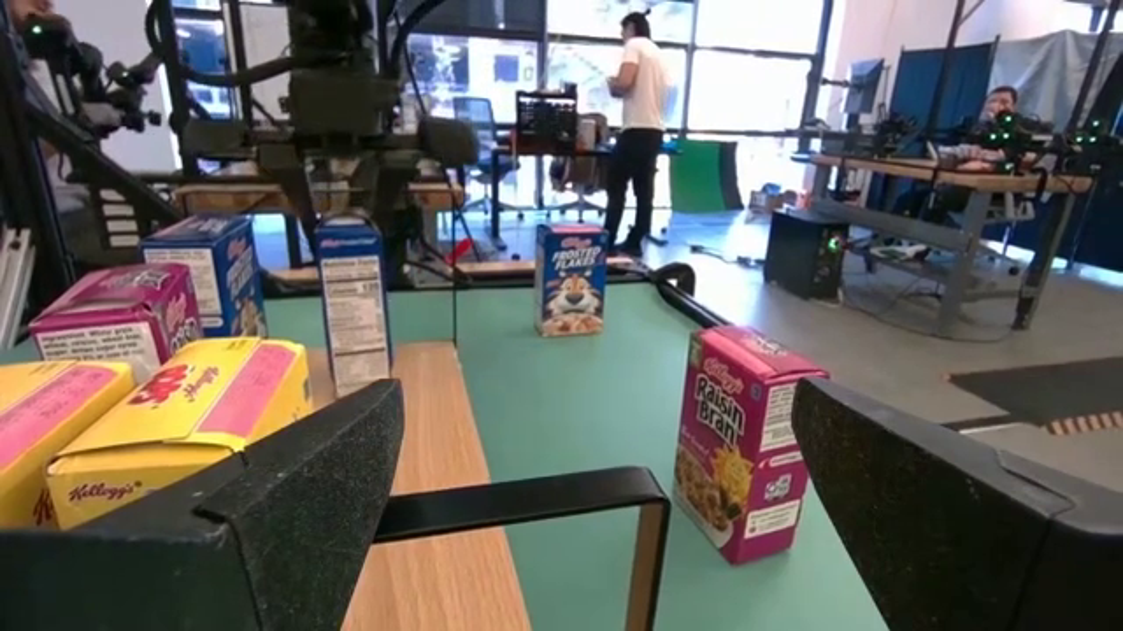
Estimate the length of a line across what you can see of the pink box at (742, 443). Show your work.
Actual size ~ 13.2 cm
Opposite edges: (723, 554), (762, 335)
Size in the image = sqrt((762 - 723)**2 + (554 - 335)**2) = 222 px
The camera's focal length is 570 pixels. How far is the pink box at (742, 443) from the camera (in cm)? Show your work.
Distance from the camera = focal length * actual size / size in the image = 570 * 13.2 / 222 = 33.9 cm
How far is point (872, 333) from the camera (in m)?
3.173
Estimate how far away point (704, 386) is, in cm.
33.9
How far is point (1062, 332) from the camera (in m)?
3.358
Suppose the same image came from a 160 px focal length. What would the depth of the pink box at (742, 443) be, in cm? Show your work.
Distance from the camera = focal length * actual size / size in the image = 160 * 13.2 / 222 = 9.5 cm
